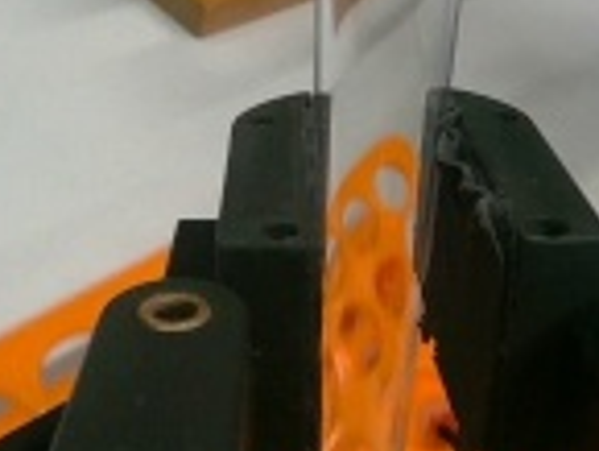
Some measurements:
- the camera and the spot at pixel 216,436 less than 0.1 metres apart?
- yes
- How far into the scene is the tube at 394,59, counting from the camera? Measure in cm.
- 7.3 centimetres
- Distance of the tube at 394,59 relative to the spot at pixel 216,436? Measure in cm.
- 3.3 centimetres
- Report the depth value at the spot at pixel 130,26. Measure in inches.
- 13.1 inches
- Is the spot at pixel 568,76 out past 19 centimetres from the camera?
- yes
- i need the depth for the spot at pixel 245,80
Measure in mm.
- 321 millimetres
